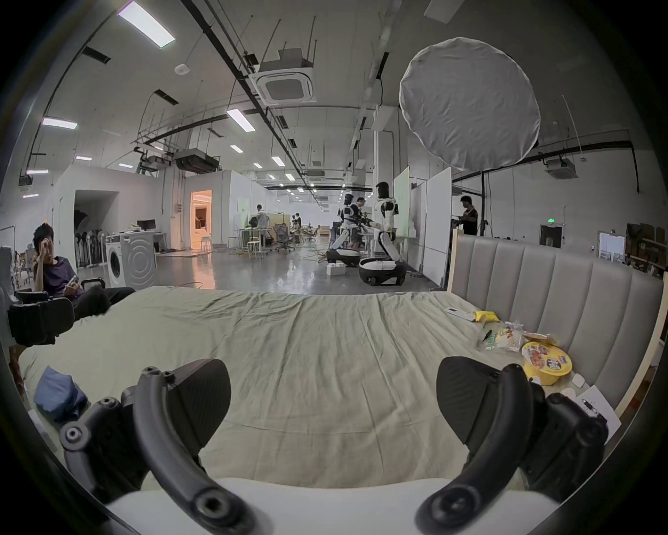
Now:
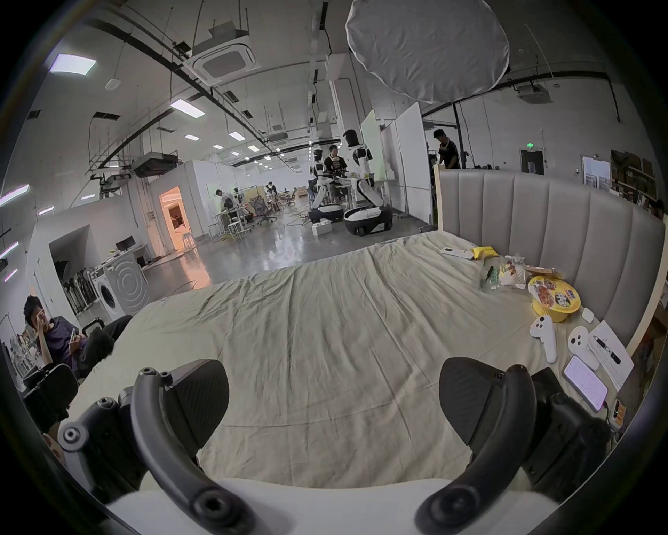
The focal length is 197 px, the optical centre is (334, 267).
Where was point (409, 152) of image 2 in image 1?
[433, 214]
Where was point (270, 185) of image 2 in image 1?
[297, 216]
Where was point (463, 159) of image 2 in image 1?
[482, 227]
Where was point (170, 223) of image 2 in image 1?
[193, 222]
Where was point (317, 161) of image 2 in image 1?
[346, 205]
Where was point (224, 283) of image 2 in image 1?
[234, 292]
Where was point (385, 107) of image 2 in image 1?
[420, 166]
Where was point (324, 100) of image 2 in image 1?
[366, 148]
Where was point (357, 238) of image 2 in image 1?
[368, 286]
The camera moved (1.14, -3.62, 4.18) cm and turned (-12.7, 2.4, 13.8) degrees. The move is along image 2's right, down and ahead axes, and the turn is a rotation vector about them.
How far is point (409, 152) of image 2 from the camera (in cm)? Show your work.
Match in image 1: (433, 214)
Lens distortion: too large to triangulate
Depth ≈ 251.1 cm
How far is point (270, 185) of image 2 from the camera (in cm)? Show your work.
Match in image 1: (297, 216)
Lens distortion: too large to triangulate
Depth ≈ 602.6 cm
